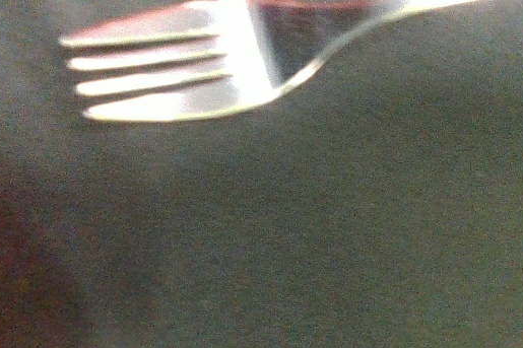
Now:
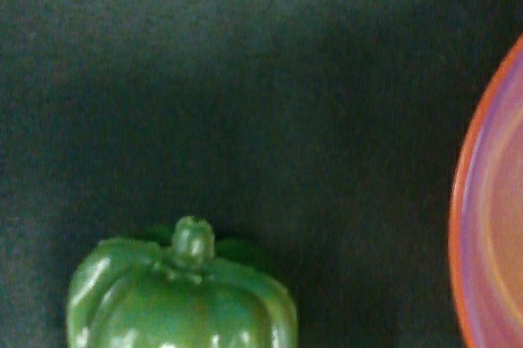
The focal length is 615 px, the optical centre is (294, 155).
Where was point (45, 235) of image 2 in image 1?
out of view
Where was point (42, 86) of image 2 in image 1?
out of view
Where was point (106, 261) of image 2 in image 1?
out of view
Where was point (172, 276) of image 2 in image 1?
out of view
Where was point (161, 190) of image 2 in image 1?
out of view
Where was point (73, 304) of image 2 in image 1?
out of view
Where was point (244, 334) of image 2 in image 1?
out of view
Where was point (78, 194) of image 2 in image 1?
out of view
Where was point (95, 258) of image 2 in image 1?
out of view
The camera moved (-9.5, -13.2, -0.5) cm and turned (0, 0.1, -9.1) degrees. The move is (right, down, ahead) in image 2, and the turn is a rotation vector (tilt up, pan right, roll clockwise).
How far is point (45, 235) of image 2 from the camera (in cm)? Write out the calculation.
Same point in image 1: out of view, so can't triangulate
Depth by eye ≈ 16.3 cm
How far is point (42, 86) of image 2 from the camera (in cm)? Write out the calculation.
Same point in image 1: out of view, so can't triangulate
Depth by eye ≈ 16.3 cm
